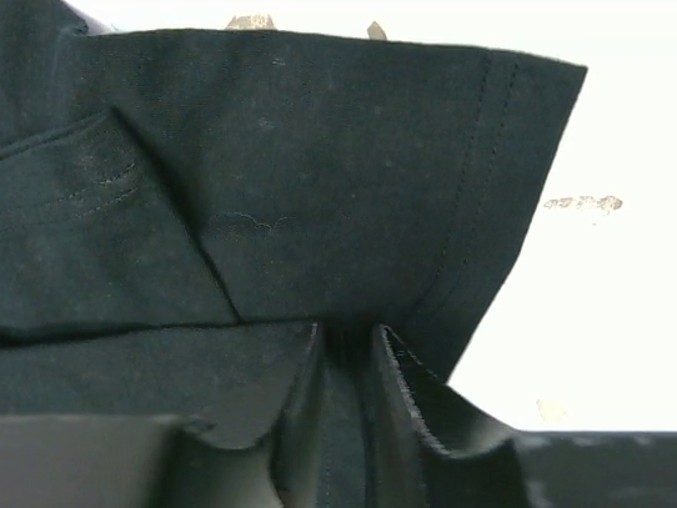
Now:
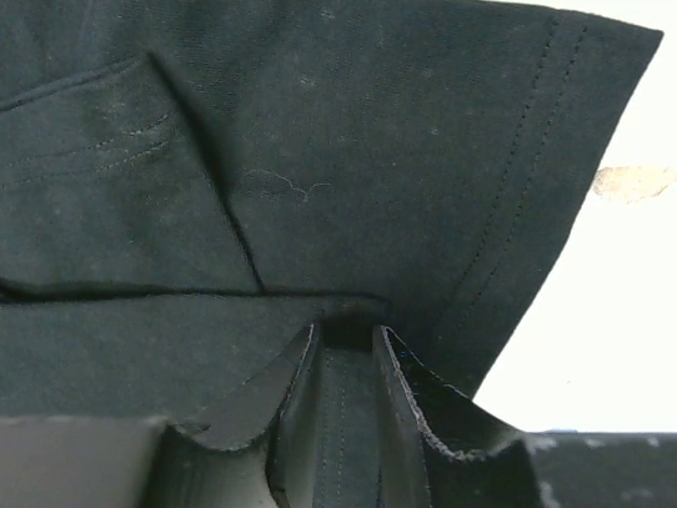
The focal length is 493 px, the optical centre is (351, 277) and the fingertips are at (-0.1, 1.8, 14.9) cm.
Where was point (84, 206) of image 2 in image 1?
[63, 252]
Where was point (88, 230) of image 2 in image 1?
[69, 274]
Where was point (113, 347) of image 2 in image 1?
[99, 385]
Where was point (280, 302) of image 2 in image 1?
[256, 330]
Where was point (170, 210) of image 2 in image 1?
[145, 251]
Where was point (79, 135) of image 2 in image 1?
[52, 187]
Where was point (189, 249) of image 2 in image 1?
[166, 286]
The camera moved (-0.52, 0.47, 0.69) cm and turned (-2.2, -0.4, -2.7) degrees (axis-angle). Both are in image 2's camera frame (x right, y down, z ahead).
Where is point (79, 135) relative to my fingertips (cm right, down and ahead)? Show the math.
Same point in image 1: (52, 187)
Lens distortion: too large to triangulate
Estimated depth: about 13.2 cm
Right of the camera: about -7.4 cm
Down from the camera: about -3.9 cm
Offset = (right, down, depth) - fingertips = (-7.4, -3.9, 13.2) - (-0.1, 1.8, 14.9) = (-7.3, -5.7, -1.7) cm
Between the fingers? no
